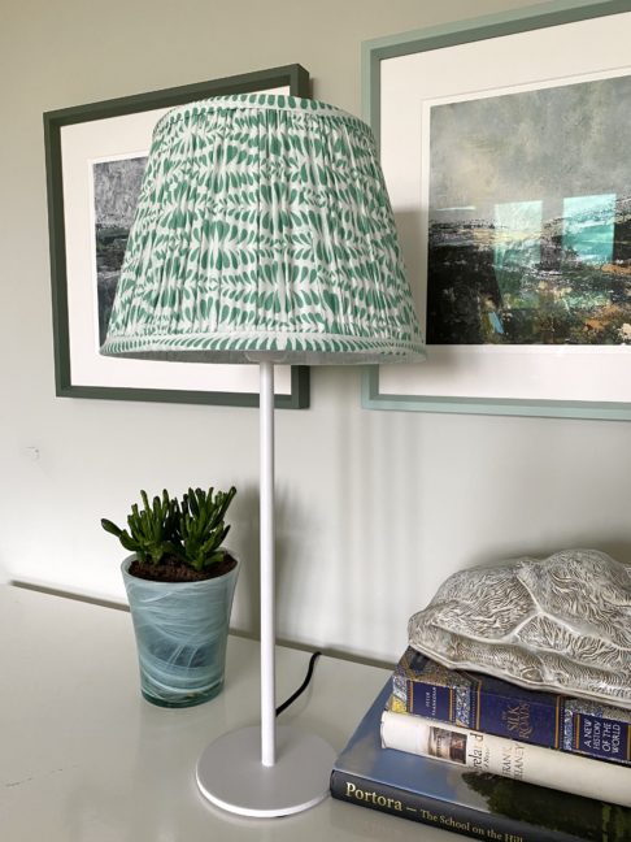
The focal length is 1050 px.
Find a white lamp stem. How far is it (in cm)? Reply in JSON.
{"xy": [244, 746], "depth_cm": 83.4}
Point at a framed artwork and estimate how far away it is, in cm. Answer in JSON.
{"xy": [101, 239], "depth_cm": 109.0}
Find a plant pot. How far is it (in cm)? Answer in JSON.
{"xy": [181, 636], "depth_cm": 88.0}
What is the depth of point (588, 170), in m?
0.871
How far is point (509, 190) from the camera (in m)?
0.898
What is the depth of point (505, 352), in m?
0.911
